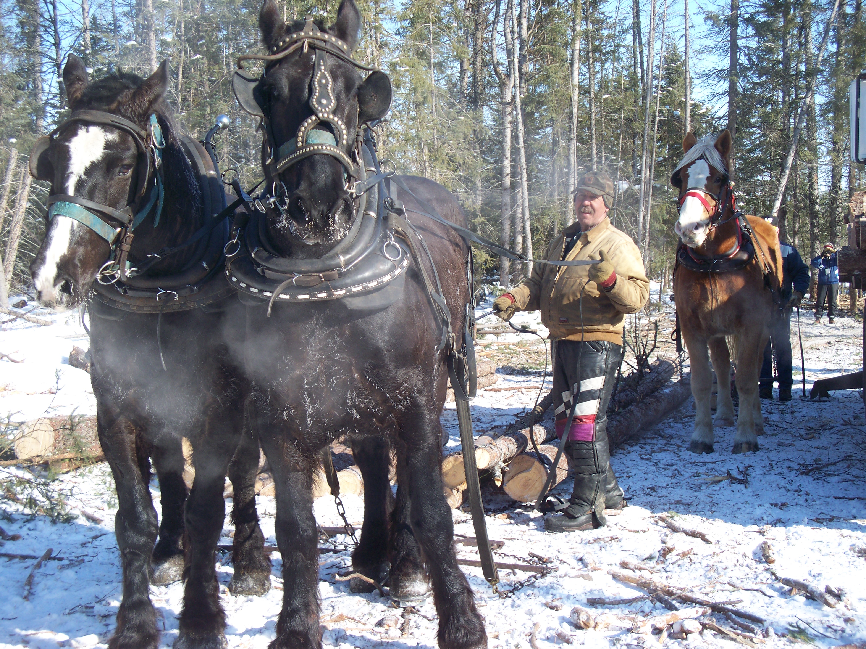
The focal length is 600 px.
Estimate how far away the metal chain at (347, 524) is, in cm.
358.2
